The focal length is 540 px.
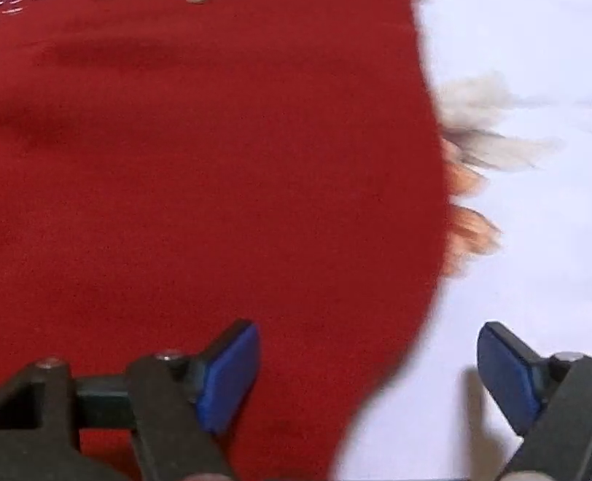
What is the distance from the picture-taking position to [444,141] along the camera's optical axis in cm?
21.6

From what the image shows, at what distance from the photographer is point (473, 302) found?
0.169 metres

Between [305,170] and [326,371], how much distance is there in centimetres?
8.0

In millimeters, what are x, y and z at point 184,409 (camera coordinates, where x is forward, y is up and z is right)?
(82, -27, -18)

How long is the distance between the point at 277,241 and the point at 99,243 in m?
0.065

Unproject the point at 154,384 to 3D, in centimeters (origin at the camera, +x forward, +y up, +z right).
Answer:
(9.0, -2.5, -2.5)

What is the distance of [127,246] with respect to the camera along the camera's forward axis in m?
0.186

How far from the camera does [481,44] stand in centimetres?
26.3

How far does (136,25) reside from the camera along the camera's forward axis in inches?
11.05

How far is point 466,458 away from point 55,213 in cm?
16.9

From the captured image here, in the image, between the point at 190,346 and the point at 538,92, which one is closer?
the point at 190,346

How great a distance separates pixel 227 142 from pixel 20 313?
10.6 centimetres

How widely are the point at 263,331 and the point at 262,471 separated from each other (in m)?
0.047

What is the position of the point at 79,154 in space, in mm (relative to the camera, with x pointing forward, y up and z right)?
(219, 35, -94)

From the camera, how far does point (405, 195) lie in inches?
7.43

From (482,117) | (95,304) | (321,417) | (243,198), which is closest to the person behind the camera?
(321,417)

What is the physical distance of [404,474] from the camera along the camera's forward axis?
14.0 centimetres

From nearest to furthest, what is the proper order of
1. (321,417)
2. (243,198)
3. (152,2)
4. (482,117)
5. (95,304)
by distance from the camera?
(321,417), (95,304), (243,198), (482,117), (152,2)

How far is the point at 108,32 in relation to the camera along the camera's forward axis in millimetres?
274

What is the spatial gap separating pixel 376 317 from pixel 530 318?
0.168 ft

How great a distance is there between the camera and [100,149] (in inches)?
8.66

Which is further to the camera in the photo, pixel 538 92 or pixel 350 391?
pixel 538 92
